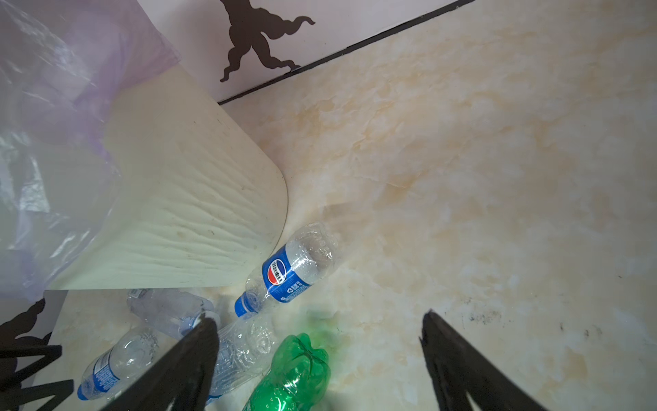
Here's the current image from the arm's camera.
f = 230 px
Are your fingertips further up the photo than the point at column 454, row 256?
No.
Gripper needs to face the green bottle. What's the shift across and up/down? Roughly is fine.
2 cm to the left and 17 cm down.
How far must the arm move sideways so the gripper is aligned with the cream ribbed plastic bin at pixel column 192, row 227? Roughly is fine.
12 cm to the left.
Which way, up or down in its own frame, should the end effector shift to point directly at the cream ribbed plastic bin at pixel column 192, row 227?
Down.
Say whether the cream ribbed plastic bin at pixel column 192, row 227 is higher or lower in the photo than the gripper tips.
Higher.
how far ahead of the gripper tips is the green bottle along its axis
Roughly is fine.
6 cm.
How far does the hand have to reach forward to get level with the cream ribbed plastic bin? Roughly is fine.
13 cm.
